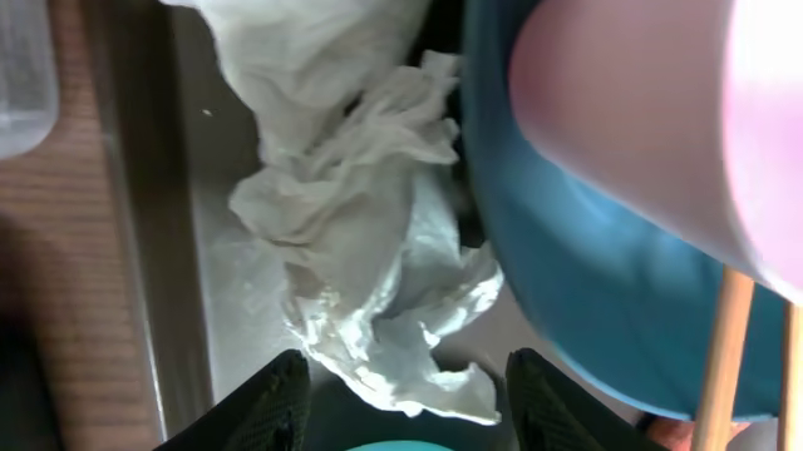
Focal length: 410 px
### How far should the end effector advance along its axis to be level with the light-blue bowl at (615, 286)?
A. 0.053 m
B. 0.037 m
A

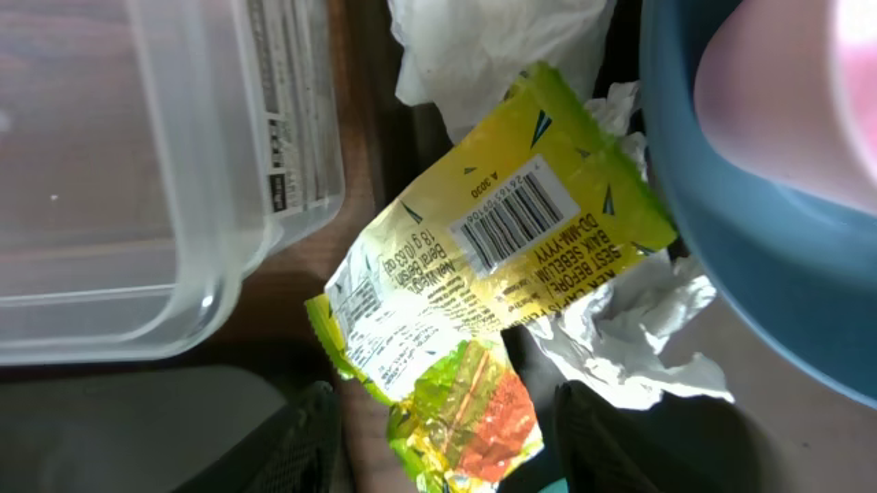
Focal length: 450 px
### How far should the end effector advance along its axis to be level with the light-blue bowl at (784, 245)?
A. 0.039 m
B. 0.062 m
B

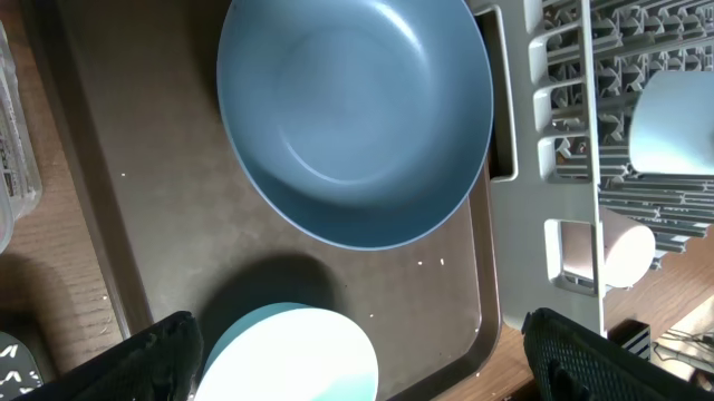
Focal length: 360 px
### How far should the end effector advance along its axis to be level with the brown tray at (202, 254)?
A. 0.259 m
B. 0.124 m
B

